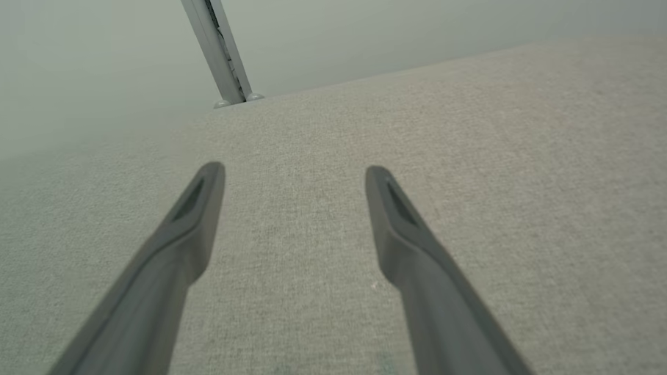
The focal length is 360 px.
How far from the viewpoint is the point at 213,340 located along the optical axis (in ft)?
0.604

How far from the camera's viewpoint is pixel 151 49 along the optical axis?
608 millimetres

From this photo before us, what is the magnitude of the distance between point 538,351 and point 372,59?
572mm

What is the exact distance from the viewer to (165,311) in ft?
0.223

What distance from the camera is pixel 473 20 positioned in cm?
60.6

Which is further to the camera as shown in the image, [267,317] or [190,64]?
[190,64]

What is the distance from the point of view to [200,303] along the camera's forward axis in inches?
7.88

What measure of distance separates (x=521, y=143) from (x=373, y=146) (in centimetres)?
10.1

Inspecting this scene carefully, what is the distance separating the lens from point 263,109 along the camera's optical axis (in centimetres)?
37.9

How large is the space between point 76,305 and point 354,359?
6.90 inches

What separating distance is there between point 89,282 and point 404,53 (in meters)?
0.592

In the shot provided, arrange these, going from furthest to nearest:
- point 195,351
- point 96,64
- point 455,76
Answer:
point 96,64 → point 455,76 → point 195,351

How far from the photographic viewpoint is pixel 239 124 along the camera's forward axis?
360 mm

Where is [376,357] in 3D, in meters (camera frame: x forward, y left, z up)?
(0.169, -0.018, -0.076)

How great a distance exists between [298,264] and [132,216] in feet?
0.489

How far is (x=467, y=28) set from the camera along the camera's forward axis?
616 millimetres

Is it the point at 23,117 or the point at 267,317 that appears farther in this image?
the point at 23,117

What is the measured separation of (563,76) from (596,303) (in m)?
0.220

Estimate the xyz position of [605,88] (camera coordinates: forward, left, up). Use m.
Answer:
(0.290, -0.212, 0.078)

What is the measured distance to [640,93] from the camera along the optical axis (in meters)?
0.278

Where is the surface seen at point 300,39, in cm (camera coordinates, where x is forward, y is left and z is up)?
(62.0, 6.0, 26.6)

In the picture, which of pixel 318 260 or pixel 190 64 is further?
pixel 190 64

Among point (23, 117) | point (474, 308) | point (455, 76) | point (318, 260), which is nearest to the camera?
point (474, 308)
